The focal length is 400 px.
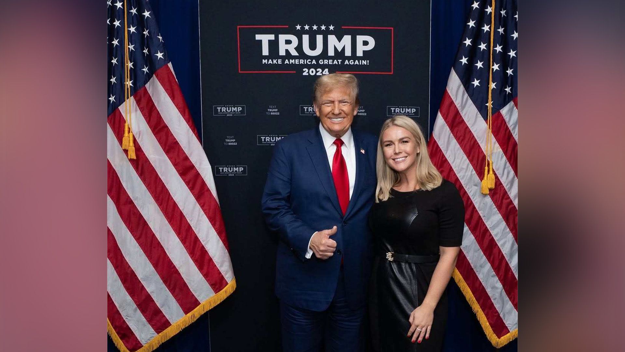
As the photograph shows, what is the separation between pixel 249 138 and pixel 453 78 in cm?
136

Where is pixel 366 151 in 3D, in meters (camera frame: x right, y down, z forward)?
(0.28, -0.13, 2.13)

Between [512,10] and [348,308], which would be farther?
[512,10]

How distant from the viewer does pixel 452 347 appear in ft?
9.05

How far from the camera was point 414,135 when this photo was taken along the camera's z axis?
188 centimetres

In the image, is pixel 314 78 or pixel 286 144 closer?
pixel 286 144

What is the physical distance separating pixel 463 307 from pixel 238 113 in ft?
6.58

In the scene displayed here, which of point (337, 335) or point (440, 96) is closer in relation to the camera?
point (337, 335)

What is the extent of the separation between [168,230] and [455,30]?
2.26m

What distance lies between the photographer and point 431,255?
6.04ft

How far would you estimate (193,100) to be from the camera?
2.64 meters

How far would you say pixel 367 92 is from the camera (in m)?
2.66

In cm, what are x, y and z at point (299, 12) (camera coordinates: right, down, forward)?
(-9, -105, 261)

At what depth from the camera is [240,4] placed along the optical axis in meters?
2.59

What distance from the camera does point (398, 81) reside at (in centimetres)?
267

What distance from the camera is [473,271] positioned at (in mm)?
2537

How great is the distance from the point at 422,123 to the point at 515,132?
1.87 ft

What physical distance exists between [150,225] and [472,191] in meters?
2.01

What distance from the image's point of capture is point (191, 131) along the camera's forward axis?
2486mm

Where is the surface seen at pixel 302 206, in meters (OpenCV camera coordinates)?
(-0.05, 0.16, 2.07)

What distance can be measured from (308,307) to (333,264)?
263 millimetres
